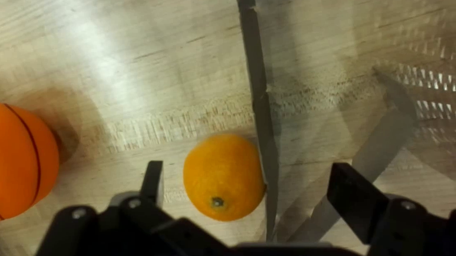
Query: Estimate the distance between the camera and the small orange seen at (223, 175). Answer in centimetres. A rough figure will do.
Result: The small orange seen at (223, 175) sits about 17 cm away.
Query: Can you estimate how wide the small orange seen at (223, 175) actually is in centimetres? A rough figure will do.
Result: Somewhere near 5 cm.
